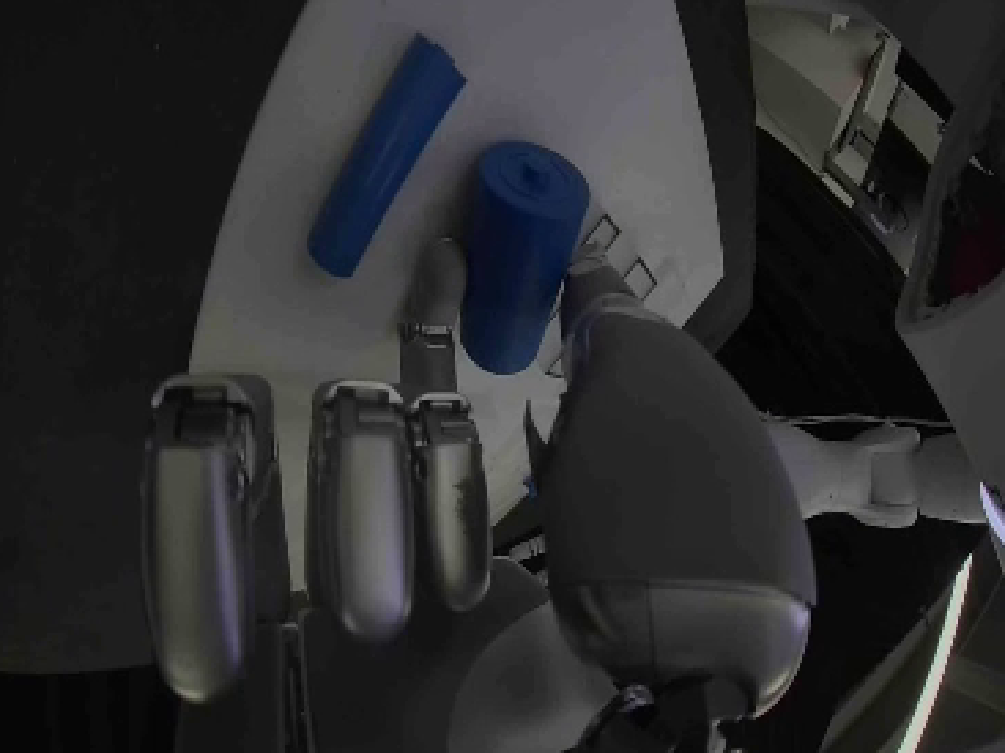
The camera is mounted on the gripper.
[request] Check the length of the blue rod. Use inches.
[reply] Roughly 2.1 inches.
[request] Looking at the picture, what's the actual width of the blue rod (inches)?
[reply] Roughly 0.6 inches.
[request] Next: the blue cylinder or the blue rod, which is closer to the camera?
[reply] The blue rod.
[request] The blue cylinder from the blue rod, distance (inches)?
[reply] Roughly 1.6 inches.
